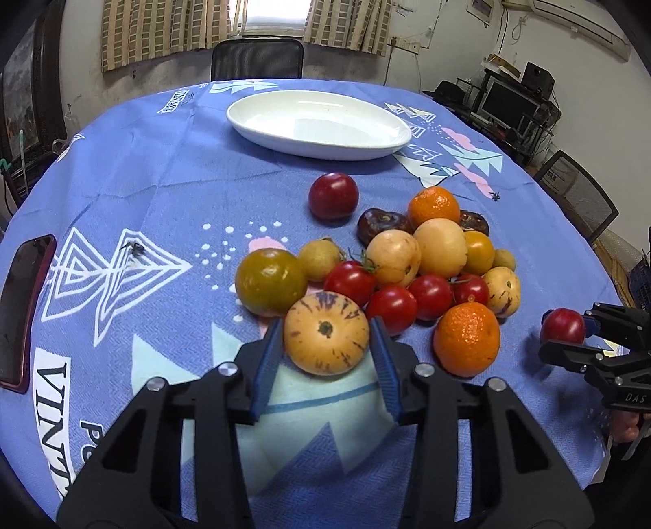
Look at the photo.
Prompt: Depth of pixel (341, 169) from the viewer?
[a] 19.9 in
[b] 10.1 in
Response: b

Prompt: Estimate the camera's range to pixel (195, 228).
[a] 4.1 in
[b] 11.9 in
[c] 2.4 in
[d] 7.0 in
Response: d

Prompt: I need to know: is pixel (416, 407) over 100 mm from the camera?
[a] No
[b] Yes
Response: a

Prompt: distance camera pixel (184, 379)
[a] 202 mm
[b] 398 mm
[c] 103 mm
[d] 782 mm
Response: c

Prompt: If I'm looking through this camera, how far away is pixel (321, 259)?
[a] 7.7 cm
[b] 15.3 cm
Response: b

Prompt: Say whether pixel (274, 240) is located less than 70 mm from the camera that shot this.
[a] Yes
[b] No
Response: b

